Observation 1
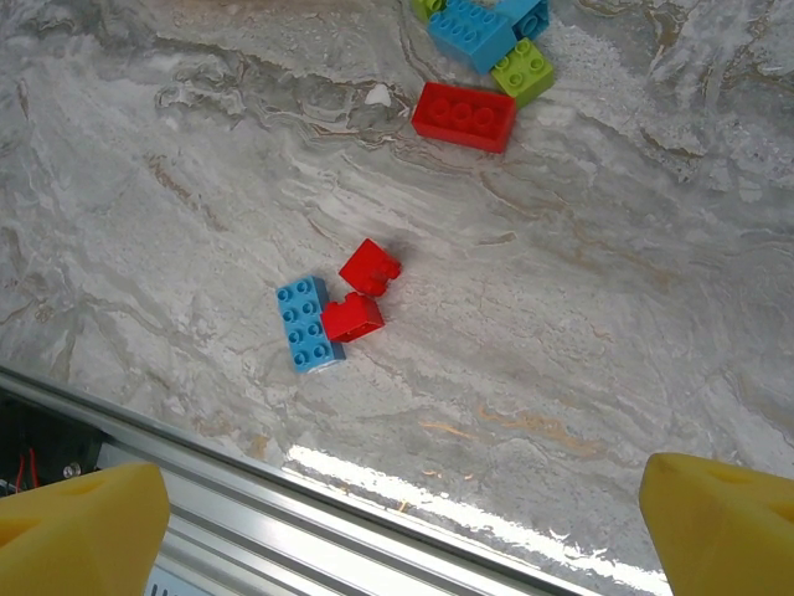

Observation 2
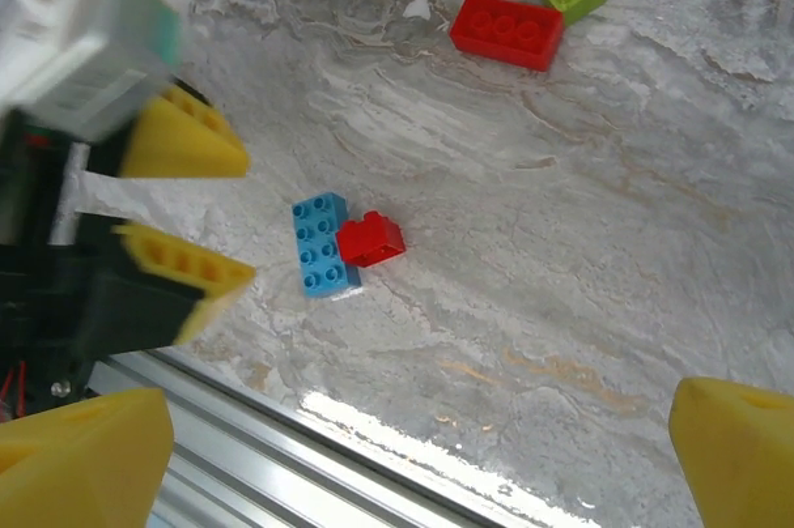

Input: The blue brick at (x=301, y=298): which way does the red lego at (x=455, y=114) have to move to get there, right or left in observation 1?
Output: Left.
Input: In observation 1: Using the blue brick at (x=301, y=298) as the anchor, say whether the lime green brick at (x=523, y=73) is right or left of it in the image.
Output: Right.
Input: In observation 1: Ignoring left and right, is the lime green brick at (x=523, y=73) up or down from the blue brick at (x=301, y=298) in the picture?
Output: Up.
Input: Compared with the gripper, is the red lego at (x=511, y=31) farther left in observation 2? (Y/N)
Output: N.
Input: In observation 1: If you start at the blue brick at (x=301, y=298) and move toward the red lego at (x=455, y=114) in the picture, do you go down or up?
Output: Up.
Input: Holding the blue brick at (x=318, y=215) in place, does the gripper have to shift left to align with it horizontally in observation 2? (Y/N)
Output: Y.
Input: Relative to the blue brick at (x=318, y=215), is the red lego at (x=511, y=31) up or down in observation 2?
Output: Up.
